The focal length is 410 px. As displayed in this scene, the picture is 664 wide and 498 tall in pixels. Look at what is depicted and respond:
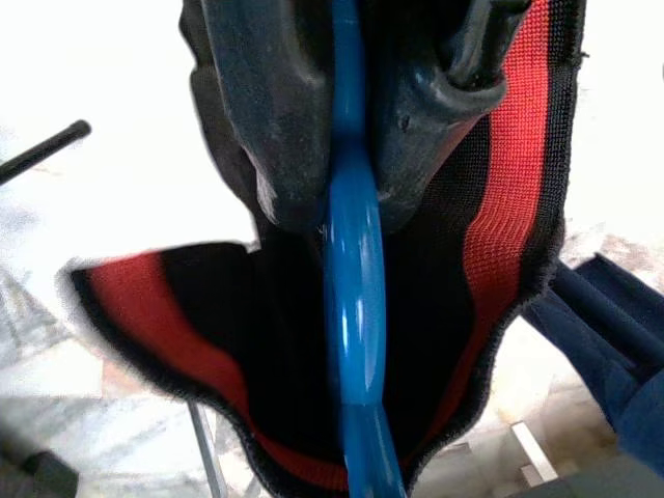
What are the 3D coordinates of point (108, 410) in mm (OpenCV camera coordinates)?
(-554, 389, 1010)

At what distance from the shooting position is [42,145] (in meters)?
0.690

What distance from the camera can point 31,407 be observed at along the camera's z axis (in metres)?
0.976

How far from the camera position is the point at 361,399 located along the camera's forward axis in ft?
0.244

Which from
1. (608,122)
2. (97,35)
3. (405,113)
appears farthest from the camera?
(608,122)

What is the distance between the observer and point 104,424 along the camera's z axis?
1.035m

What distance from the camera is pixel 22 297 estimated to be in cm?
82.6

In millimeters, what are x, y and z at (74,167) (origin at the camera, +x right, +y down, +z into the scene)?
(-446, -148, 707)

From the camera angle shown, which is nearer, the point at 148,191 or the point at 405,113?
the point at 405,113

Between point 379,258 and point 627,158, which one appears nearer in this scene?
point 379,258

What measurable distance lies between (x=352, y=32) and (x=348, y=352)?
0.053 m

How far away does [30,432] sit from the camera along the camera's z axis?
1.014 meters

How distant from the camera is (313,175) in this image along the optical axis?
7.0 centimetres

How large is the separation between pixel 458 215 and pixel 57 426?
1246 mm

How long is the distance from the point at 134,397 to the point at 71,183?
553 mm

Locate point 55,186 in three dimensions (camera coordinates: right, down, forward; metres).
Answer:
(-0.487, -0.117, 0.719)

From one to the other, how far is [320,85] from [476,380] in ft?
0.202

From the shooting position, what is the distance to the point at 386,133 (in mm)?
65

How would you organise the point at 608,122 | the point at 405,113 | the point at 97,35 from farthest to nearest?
the point at 608,122 > the point at 97,35 > the point at 405,113

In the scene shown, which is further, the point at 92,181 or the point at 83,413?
the point at 83,413

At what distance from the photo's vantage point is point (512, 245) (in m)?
0.095

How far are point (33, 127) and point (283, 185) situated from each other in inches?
31.58

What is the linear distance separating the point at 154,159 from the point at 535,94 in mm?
728
